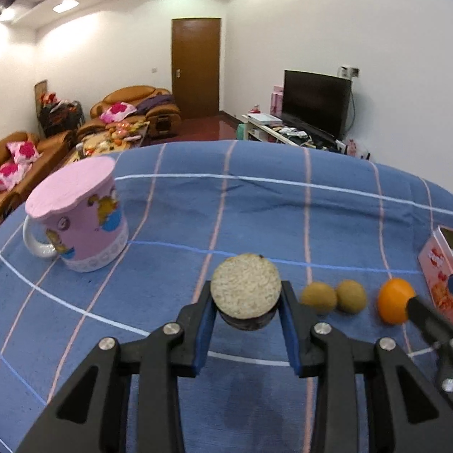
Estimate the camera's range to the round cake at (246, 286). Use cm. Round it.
approx. 10 cm
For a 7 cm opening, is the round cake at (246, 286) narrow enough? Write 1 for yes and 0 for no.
1
